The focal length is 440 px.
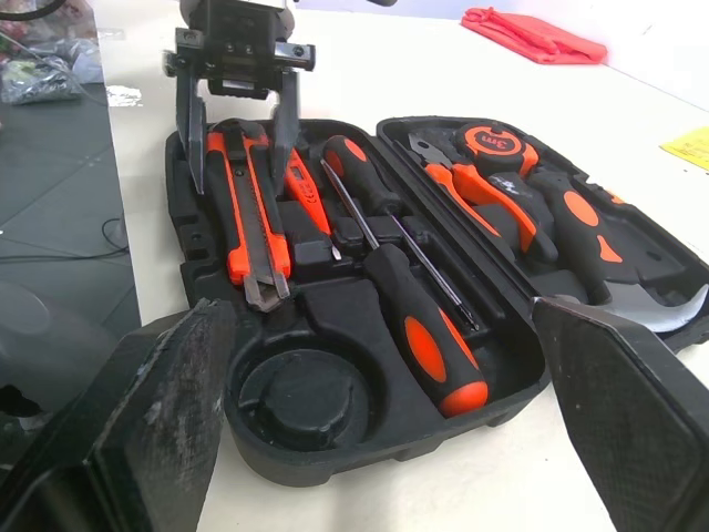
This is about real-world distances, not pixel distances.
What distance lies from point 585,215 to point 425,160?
0.12 metres

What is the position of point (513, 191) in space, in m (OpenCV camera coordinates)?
(0.112, -0.053, 0.306)

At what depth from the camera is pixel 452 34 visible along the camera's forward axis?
74.5cm

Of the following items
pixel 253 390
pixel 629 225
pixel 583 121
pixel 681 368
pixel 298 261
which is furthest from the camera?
pixel 583 121

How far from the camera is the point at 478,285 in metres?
0.23

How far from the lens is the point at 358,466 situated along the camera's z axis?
0.15 meters

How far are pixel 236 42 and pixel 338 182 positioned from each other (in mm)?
95

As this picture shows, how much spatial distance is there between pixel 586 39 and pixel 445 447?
0.84m

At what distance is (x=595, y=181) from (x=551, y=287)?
211 mm

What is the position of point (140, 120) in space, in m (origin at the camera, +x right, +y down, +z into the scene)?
(-0.170, -0.117, 0.345)

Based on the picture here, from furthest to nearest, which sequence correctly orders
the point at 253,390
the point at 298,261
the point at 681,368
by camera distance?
the point at 298,261 → the point at 253,390 → the point at 681,368

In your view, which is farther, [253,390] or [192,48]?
[192,48]

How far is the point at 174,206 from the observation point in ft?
0.75

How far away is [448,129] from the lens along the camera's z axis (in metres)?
0.38

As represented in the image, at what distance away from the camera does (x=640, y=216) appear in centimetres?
29.4

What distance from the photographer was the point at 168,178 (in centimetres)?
24.4

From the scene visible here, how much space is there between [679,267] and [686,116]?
1.512 feet

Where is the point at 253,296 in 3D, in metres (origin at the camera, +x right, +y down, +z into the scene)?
(-0.045, 0.013, 0.193)

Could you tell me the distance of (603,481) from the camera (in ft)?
0.24

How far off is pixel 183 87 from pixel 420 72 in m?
0.40

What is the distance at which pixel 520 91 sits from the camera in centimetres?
56.6

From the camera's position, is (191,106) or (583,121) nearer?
(191,106)

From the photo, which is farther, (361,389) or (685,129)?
(685,129)
